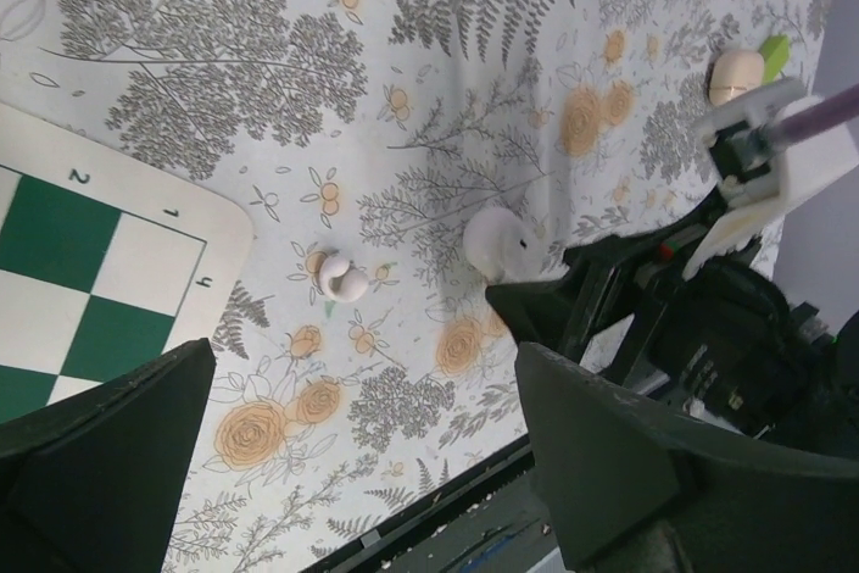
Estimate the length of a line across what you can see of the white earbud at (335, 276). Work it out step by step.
Actual size: about 2.7 cm
Edge pixels: (320, 265), (359, 295)
Size in pixels = sqrt((359 - 320)^2 + (295 - 265)^2) = 49 px
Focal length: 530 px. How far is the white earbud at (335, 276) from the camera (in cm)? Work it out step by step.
Depth = focal length * actual size / size in pixels = 530 * 2.7 / 49 = 29.2 cm
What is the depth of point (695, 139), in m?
0.44
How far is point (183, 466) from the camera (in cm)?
12.6
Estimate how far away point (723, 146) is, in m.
0.20
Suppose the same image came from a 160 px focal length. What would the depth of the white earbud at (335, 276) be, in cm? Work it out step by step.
Depth = focal length * actual size / size in pixels = 160 * 2.7 / 49 = 8.8 cm
